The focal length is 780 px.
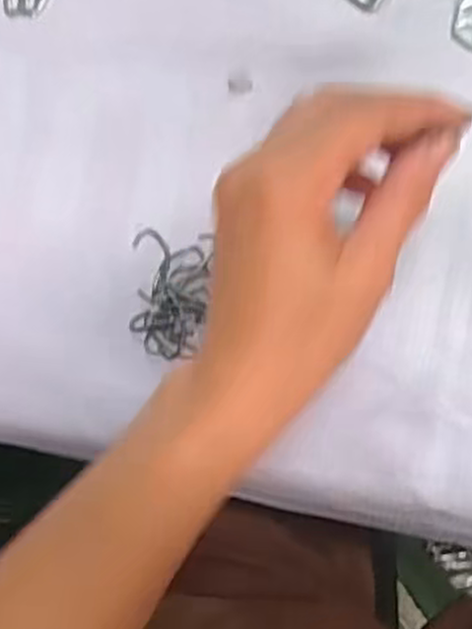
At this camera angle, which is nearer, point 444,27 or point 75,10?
point 444,27

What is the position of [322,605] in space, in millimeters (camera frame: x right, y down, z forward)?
(50, 170, 435)

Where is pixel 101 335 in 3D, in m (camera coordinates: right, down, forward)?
(-0.065, 0.012, 0.390)

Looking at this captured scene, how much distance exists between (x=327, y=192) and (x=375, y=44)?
166mm

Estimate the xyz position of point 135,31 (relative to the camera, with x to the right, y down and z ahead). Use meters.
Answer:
(-0.048, -0.138, 0.419)

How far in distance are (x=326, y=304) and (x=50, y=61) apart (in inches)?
9.38

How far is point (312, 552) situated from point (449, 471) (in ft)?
0.439

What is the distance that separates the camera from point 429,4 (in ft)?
1.291

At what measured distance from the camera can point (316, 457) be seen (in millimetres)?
360

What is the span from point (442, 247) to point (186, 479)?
0.176 m

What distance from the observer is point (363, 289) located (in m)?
0.264

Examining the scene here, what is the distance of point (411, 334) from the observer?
0.362m

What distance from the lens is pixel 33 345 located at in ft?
1.292

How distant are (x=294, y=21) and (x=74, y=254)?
15.7 cm

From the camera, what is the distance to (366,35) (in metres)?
0.395

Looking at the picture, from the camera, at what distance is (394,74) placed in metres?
0.388

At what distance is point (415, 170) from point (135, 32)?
0.203 metres

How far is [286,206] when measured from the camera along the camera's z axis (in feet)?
0.839

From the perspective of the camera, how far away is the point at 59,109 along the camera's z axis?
1.375 ft
